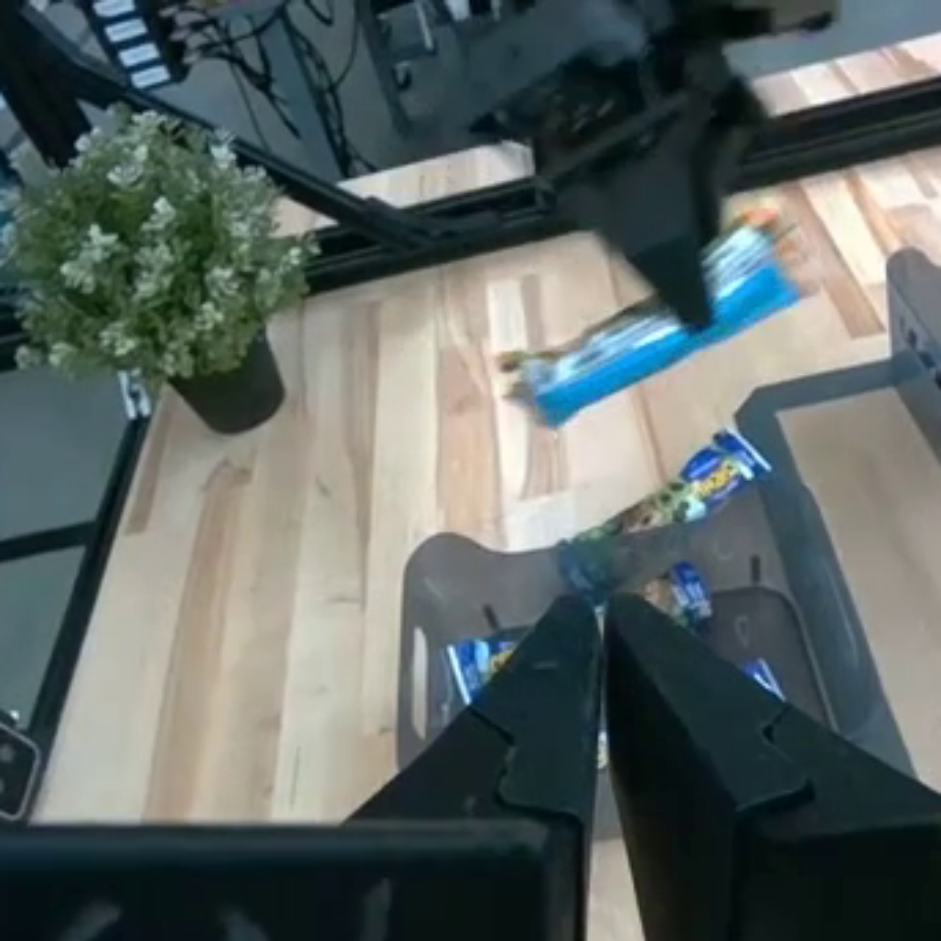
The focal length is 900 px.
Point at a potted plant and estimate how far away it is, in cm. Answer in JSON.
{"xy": [141, 256], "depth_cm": 50.9}
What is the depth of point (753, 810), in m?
0.060
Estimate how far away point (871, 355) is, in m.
0.570
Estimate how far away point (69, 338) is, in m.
0.536
